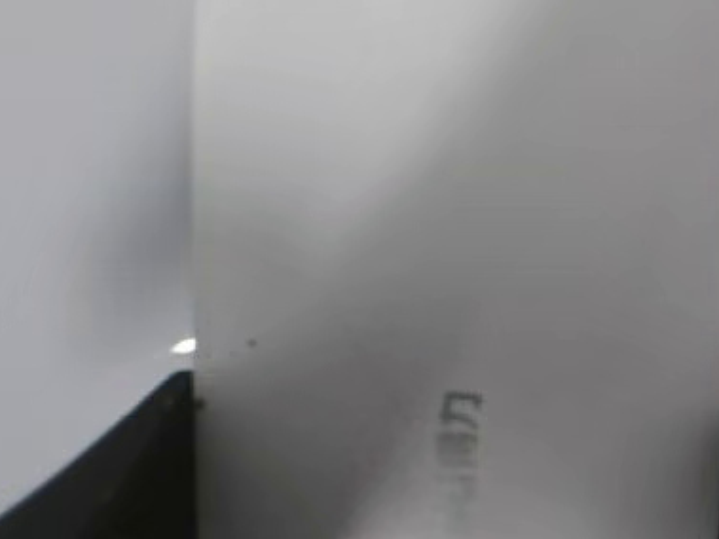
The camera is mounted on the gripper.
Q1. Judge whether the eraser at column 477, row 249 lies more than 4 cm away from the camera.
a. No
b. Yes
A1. b. Yes

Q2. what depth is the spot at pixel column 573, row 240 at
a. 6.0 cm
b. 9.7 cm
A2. b. 9.7 cm

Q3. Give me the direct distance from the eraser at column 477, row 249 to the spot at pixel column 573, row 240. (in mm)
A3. 10 mm

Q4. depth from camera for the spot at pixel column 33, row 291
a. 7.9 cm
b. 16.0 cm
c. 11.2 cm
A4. b. 16.0 cm

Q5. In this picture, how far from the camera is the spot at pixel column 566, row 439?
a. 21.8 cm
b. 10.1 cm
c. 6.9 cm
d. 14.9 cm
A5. b. 10.1 cm

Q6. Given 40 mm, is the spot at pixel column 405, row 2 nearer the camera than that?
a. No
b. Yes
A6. a. No

